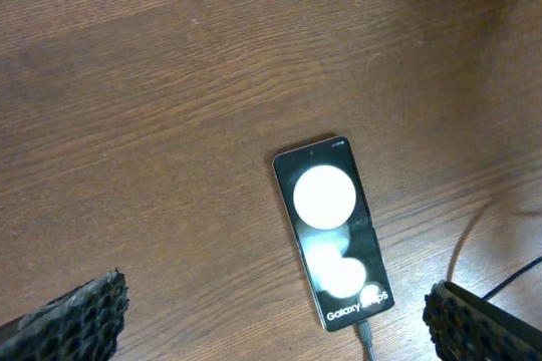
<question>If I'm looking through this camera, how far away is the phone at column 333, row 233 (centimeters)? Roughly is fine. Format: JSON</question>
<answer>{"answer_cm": 29}</answer>
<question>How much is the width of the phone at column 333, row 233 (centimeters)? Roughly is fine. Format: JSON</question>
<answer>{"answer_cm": 7}</answer>
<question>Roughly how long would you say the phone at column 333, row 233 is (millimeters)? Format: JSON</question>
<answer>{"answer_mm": 164}</answer>
